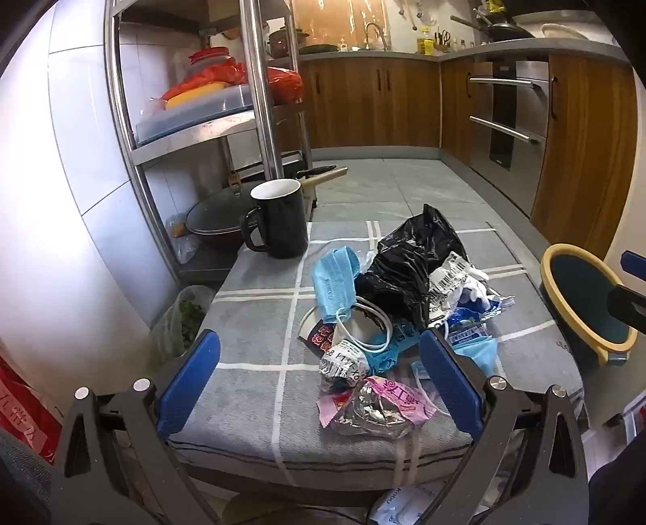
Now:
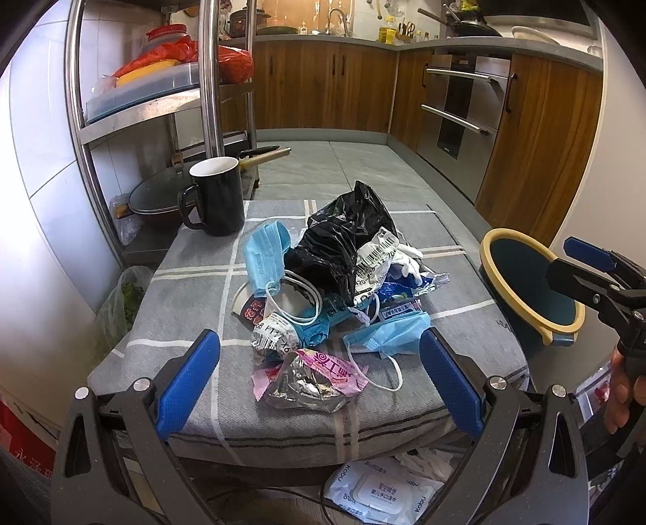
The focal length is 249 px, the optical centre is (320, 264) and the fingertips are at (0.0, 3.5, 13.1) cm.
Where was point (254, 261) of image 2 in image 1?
[323, 286]
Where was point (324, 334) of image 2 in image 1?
[393, 361]
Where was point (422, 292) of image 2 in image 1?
[488, 316]
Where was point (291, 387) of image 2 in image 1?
[357, 413]
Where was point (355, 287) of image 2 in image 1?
[428, 315]
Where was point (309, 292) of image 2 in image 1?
[380, 319]
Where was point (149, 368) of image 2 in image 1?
[208, 389]
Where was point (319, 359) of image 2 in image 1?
[388, 386]
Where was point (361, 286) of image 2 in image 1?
[434, 313]
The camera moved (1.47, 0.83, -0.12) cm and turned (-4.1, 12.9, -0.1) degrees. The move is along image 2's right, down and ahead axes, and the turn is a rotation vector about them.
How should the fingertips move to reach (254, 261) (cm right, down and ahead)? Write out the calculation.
Same point in image 1: (323, 286)
Lens distortion: too large to triangulate
Depth ≈ 26.3 cm
Right of the camera ≈ -7.1 cm
Down from the camera ≈ -0.4 cm
Offset = (right, down, depth) − fingertips = (-7.1, -0.4, 26.3) − (0.0, 3.5, 13.1) = (-7.1, -3.9, 13.2) cm
Is that point where the fingertips would close? no
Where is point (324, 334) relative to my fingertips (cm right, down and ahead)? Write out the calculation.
Same point in image 1: (393, 361)
Lens distortion: too large to triangulate
Depth ≈ 24.5 cm
Right of the camera ≈ 0.5 cm
Down from the camera ≈ 7.1 cm
Offset = (right, down, depth) − fingertips = (0.5, 7.1, 24.5) − (0.0, 3.5, 13.1) = (0.5, 3.6, 11.4) cm
Is that point where the fingertips would close? no
